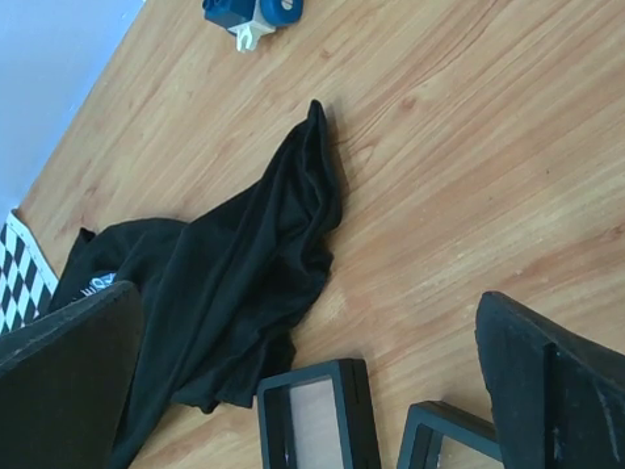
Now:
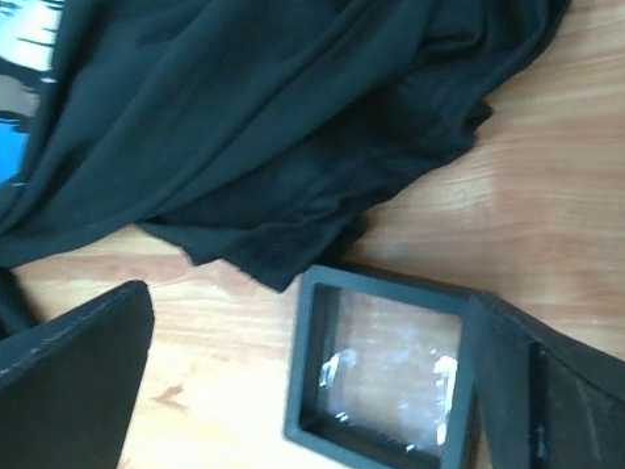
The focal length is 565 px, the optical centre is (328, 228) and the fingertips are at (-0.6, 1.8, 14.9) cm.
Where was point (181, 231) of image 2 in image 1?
[188, 388]
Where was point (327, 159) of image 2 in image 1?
[253, 313]
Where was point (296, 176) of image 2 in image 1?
[239, 329]
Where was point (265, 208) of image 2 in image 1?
[229, 354]
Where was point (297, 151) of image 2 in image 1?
[239, 315]
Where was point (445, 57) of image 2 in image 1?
[295, 236]
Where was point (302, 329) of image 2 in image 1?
[262, 425]
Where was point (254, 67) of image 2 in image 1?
[202, 275]
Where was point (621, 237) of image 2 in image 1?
[404, 296]
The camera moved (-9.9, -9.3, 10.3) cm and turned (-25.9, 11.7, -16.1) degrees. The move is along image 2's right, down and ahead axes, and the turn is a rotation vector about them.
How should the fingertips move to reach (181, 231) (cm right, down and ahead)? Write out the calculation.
Match in image 1: (188, 388)
Lens distortion: small
Corrected for the turn = (188, 388) rotated by (25.9, -11.7, 16.1) degrees = (53, 66)
Shift in y = 66 - 231 = -165 px
Pixels from centre = 66 - 228 = -162 px
Depth = (focal length * move down - pixels from centre * move ahead) / shift = (565 * (-9.3) - (-162) * 10.3) / (-165) = (-5254.5 - (-1668.6)) / (-165) = -3585.9 / (-165) = 21.7 cm
Right of the camera = (x - centre x) * depth / focal length = (181 - 328) * 21.7 / 565 = -5.6 cm
Down from the camera = (y - centre y) * depth / focal length = (231 - 228) * 21.7 / 565 = 0.1 cm
Offset = (right, down, depth) - fingertips = (-5.6, 0.1, 21.7) - (-0.6, 1.8, 14.9) = (-5.0, -1.7, 6.8) cm
Would closing now pinch that exact spot? no
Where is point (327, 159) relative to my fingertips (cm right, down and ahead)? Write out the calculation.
Match in image 1: (253, 313)
Lens distortion: small
Corrected for the turn = (253, 313) rotated by (25.9, -11.7, 16.1) degrees = (139, 6)
Shift in x = 139 - 327 = -188 px
Pixels from centre = 139 - 328 = -189 px
Depth = (focal length * move right - pixels from centre * move ahead) / shift = (565 * (-9.9) - (-189) * 10.3) / (-188) = (-5593.5 - (-1946.7)) / (-188) = -3646.8 / (-188) = 19.4 cm
Right of the camera = (x - centre x) * depth / focal length = (327 - 328) * 19.4 / 565 = 0.0 cm
Down from the camera = (y - centre y) * depth / focal length = (159 - 228) * 19.4 / 565 = -2.4 cm
Offset = (right, down, depth) - fingertips = (0.0, -2.4, 19.4) - (-0.6, 1.8, 14.9) = (0.6, -4.2, 4.5) cm
Would closing now pinch that exact spot? no
